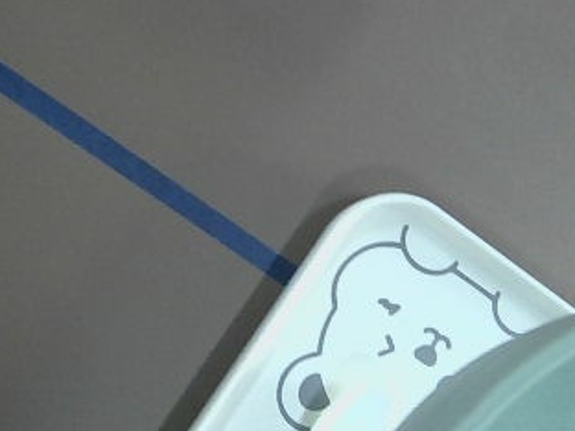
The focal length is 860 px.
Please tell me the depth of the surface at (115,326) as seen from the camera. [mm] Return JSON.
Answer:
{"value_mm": 342}
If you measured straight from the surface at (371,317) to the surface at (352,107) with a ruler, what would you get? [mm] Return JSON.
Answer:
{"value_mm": 90}
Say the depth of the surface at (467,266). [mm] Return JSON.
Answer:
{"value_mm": 382}
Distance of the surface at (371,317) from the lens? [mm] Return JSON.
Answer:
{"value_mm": 371}
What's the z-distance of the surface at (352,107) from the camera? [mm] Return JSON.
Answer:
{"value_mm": 362}
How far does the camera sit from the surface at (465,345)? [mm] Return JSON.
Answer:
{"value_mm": 386}
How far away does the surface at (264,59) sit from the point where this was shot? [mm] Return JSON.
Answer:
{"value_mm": 349}
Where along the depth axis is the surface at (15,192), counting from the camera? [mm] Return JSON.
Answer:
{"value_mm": 326}
